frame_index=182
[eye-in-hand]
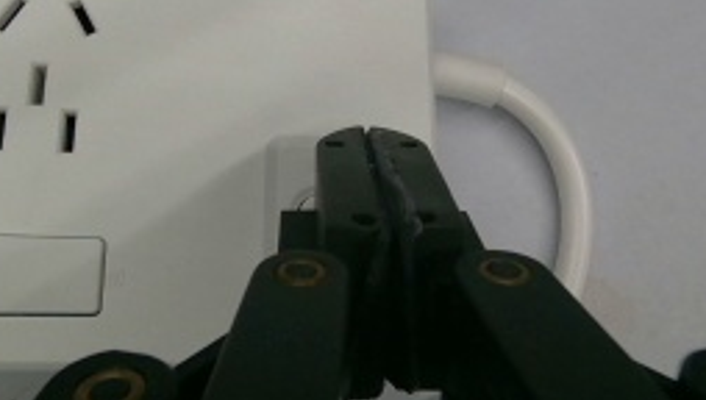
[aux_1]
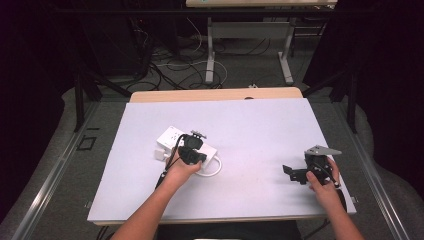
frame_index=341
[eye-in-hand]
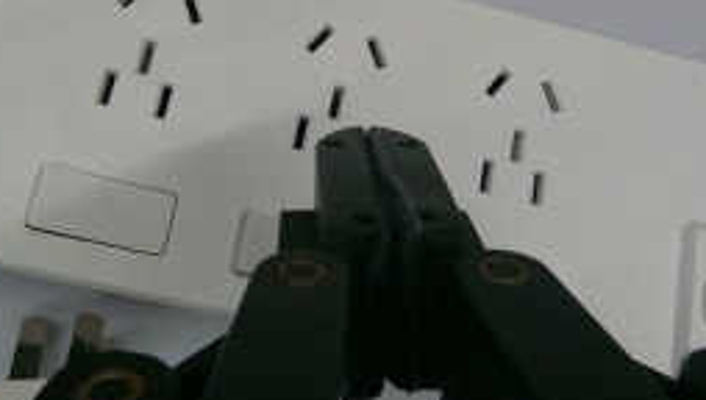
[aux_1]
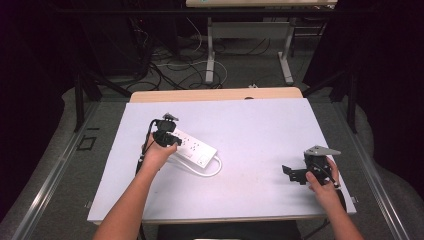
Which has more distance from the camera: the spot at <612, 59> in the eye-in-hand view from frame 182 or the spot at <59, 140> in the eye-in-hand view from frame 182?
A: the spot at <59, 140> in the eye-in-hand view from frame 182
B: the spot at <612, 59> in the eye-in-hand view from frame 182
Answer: B
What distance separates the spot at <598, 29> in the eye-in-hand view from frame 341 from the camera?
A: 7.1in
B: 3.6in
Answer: A
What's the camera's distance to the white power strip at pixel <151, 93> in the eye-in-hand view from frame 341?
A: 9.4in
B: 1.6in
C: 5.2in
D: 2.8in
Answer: C
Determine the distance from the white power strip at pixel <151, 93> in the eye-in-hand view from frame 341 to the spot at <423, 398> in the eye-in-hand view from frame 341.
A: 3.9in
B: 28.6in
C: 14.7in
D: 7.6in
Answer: A
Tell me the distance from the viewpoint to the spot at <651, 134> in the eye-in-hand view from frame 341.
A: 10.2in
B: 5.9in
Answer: B
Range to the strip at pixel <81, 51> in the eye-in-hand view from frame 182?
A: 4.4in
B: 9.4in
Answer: A
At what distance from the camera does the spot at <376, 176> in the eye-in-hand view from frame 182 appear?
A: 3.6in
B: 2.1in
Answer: A
